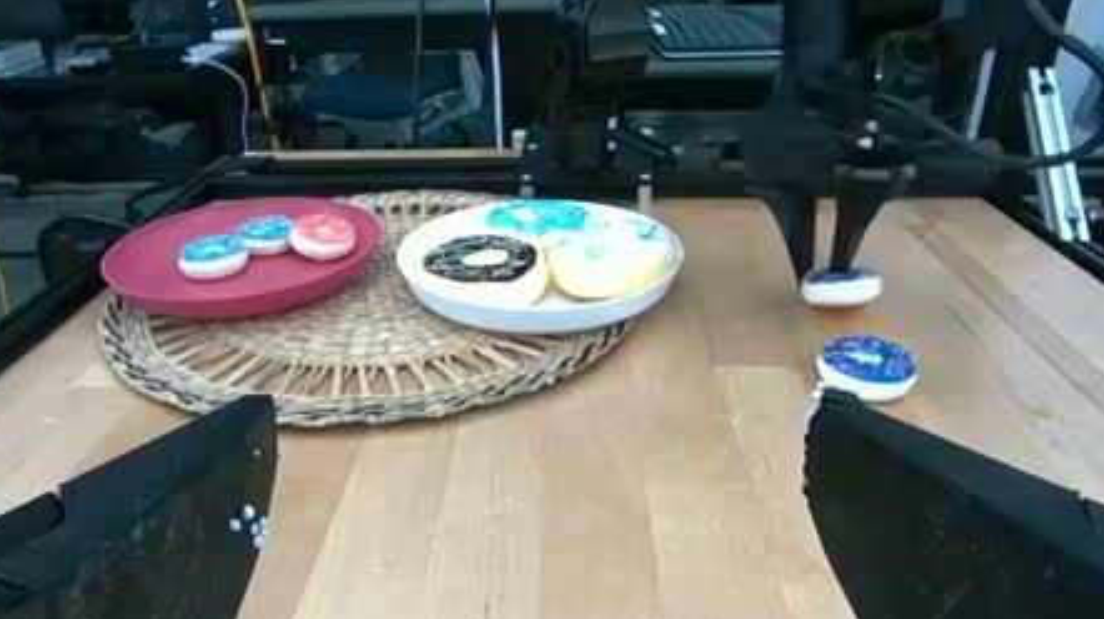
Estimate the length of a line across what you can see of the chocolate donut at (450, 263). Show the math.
True size ≈ 7.7 cm
Opposite edges: (423, 259), (538, 259)
Apparent size = 538 - 423 = 115 px
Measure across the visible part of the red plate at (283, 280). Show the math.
True size ≈ 19.4 cm
Opposite edges: (101, 273), (379, 245)
Apparent size = √((379 - 101)² + (273 - 245)²) = 279 px
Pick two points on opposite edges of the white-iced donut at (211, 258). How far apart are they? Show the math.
True size ≈ 4.9 cm
Opposite edges: (178, 257), (246, 257)
Apparent size = 246 - 178 = 68 px
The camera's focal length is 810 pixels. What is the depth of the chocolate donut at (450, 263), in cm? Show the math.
Depth = focal length × true size / apparent size = 810 × 7.7 / 115 = 54.2 cm
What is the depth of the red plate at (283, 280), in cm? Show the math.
Depth = focal length × true size / apparent size = 810 × 19.4 / 279 = 56.3 cm
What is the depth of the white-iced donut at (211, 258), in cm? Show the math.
Depth = focal length × true size / apparent size = 810 × 4.9 / 68 = 58.4 cm
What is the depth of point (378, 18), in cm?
104.5
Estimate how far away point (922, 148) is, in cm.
45.3
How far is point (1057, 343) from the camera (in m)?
0.48
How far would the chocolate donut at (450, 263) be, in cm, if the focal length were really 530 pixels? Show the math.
Depth = focal length × true size / apparent size = 530 × 7.7 / 115 = 35.5 cm
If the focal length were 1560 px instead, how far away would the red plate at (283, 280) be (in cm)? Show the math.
Depth = focal length × true size / apparent size = 1560 × 19.4 / 279 = 108.5 cm
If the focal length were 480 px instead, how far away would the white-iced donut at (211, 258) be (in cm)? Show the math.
Depth = focal length × true size / apparent size = 480 × 4.9 / 68 = 34.6 cm
